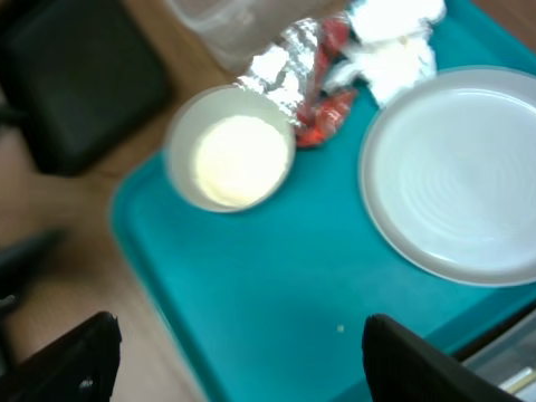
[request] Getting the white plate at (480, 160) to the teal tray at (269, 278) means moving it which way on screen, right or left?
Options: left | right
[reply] left
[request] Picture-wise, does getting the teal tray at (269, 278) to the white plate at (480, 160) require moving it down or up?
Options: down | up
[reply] up
